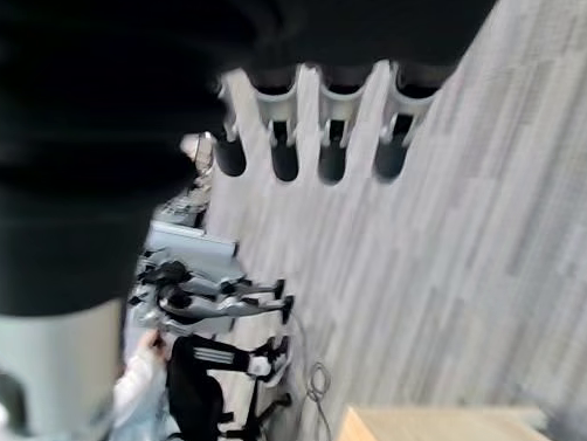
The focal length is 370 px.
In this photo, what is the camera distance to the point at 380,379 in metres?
1.00

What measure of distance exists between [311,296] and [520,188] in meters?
0.85

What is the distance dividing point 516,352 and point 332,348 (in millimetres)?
642

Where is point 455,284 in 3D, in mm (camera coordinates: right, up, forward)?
(373, -148, 843)

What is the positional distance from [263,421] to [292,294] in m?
0.59

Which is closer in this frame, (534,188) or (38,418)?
(38,418)

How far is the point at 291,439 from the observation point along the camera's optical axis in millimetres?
1382

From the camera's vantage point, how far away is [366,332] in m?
1.09

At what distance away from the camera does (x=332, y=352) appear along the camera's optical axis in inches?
48.29

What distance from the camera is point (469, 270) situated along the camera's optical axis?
0.81m

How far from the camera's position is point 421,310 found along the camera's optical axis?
916 mm

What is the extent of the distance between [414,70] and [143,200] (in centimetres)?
7.8

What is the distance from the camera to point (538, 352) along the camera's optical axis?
2.120 feet

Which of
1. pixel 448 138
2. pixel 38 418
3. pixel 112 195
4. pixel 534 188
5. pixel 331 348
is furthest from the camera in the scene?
pixel 331 348

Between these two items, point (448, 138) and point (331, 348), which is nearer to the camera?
point (448, 138)

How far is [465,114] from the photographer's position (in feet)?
2.92

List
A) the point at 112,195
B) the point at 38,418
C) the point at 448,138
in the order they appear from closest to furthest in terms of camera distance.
the point at 112,195 → the point at 38,418 → the point at 448,138

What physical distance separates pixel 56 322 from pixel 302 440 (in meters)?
1.47

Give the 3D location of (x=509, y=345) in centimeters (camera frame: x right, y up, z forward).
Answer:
(41.5, -24.1, 70.1)

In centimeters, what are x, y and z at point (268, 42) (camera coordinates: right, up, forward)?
(-0.5, 3.7, 7.9)

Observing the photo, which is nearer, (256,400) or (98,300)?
(98,300)

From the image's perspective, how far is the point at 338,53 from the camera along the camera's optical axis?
94mm

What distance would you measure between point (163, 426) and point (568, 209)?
1470mm
